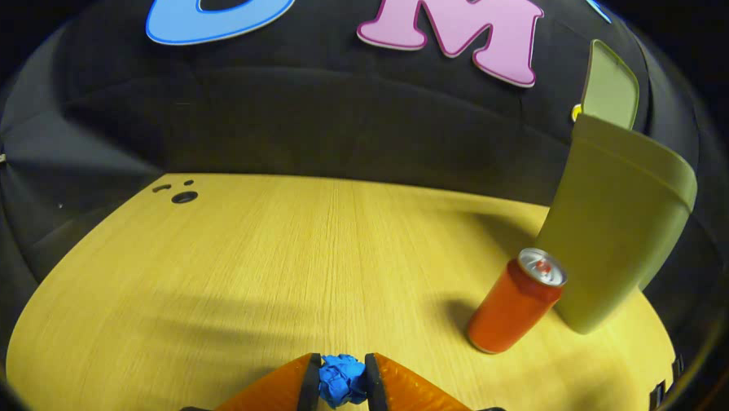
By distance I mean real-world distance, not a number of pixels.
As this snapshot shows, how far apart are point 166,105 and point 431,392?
0.60 m

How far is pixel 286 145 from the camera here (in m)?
0.48

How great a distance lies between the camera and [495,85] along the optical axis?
41.5cm

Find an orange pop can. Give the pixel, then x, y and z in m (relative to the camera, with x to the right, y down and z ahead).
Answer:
(516, 302), at (0.133, 0.086, 0.180)

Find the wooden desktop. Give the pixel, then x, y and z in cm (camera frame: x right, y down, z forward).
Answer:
[274, 267], at (-10.8, 8.4, 29.2)

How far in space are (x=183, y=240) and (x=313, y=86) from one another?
0.35 metres

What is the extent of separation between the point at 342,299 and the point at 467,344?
0.495 ft

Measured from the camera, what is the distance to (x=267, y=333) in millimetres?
204

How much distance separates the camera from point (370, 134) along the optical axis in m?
0.48

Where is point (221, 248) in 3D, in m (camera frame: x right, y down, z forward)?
(-0.191, 0.060, 0.306)

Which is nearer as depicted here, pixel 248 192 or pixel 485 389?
pixel 485 389

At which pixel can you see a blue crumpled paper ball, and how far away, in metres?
(342, 381), 0.102 metres

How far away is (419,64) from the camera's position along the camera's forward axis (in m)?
0.39

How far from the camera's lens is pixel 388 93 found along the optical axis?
0.43 m

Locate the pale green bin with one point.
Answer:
[612,235]

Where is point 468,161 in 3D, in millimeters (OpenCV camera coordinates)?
(223, -113, 522)

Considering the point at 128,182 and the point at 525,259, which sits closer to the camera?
the point at 525,259

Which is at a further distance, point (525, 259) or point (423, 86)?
point (423, 86)

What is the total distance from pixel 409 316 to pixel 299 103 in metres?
0.42

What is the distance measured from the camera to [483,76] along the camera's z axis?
0.41 m

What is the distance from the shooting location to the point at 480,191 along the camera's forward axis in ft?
1.90
